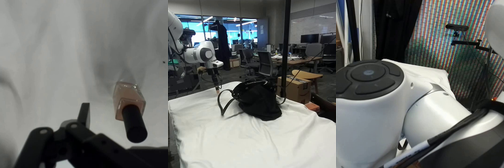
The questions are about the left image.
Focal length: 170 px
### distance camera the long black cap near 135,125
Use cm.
about 13.8 cm

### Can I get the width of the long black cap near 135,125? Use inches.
about 0.6 in

